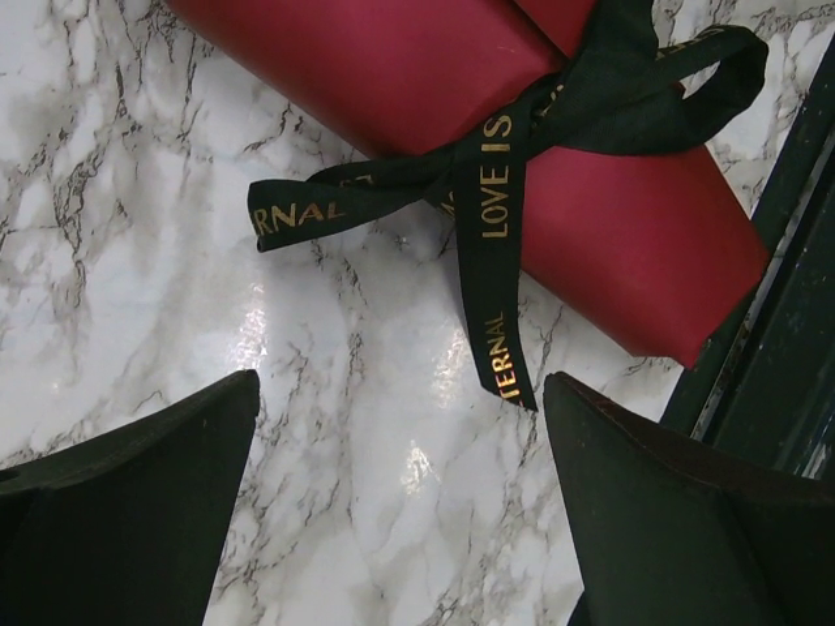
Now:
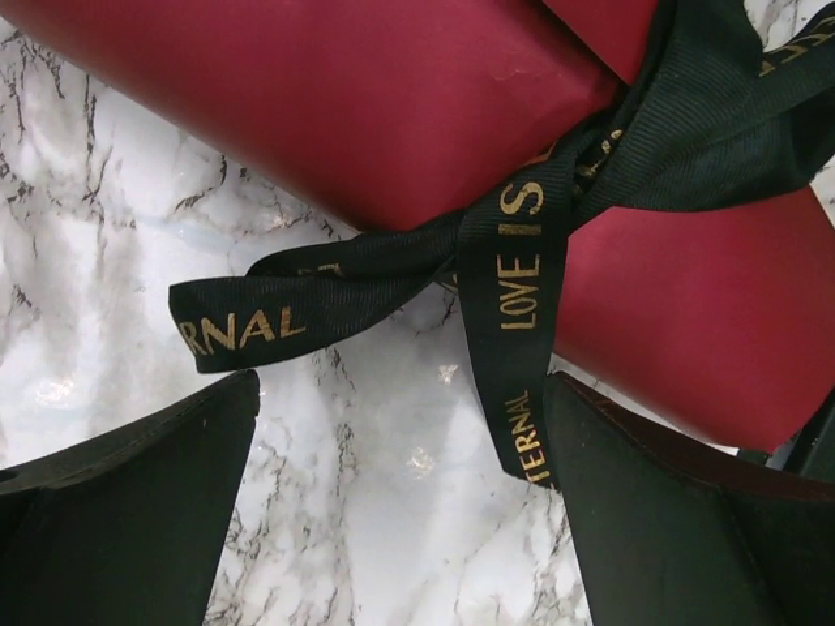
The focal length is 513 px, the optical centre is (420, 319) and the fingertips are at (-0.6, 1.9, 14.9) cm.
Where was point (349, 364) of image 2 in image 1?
[364, 284]
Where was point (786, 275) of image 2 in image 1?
[690, 212]
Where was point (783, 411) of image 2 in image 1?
[692, 324]
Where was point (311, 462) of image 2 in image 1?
[327, 364]
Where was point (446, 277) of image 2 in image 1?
[444, 193]
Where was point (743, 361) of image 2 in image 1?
[660, 280]
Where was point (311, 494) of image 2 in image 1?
[325, 393]
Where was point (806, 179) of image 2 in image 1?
[701, 140]
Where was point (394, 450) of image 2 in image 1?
[394, 360]
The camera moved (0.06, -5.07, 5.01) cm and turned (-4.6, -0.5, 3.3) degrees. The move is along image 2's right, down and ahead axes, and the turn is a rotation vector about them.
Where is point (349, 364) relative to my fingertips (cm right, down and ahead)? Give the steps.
In image 1: (364, 284)
Lens distortion: small
Corrected for the turn = (364, 284) rotated by (4.6, 0.5, -3.3) degrees = (365, 246)
Parallax in y = 246 - 364 = -118 px
Pixels from centre = 246 - 319 = -73 px
Depth = (focal length * move down - pixels from centre * move ahead) / parallax = (513 * (-5.07) - (-73) * 5.01) / (-118) = (-2600.91 - (-365.73)) / (-118) = -2235.18 / (-118) = 18.9 cm
Right of the camera = (x - centre x) * depth / focal length = (349 - 420) * 18.9 / 513 = -2.6 cm
Down from the camera = (y - centre y) * depth / focal length = (364 - 319) * 18.9 / 513 = 1.7 cm
From the fingertips = (right, down, depth) - fingertips = (-2.6, 1.7, 18.9) - (-0.6, 1.9, 14.9) = (-2.0, -0.2, 4.0) cm
Would the fingertips close on that exact spot? no
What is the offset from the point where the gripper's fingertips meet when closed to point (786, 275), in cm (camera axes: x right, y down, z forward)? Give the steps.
In image 1: (690, 212)
Lens distortion: small
Corrected for the turn = (690, 212) rotated by (4.6, 0.5, -3.3) degrees = (694, 152)
Parallax in y = 152 - 275 = -123 px
Pixels from centre = 152 - 319 = -167 px
Depth = (focal length * move down - pixels from centre * move ahead) / parallax = (513 * (-5.07) - (-167) * 5.01) / (-123) = (-2600.91 - (-836.67)) / (-123) = -1764.24 / (-123) = 14.3 cm
Right of the camera = (x - centre x) * depth / focal length = (786 - 420) * 14.3 / 513 = 10.2 cm
Down from the camera = (y - centre y) * depth / focal length = (275 - 319) * 14.3 / 513 = -1.2 cm
From the fingertips = (right, down, depth) - fingertips = (10.2, -1.2, 14.3) - (-0.6, 1.9, 14.9) = (10.8, -3.1, -0.6) cm
Would the fingertips close on that exact spot? no
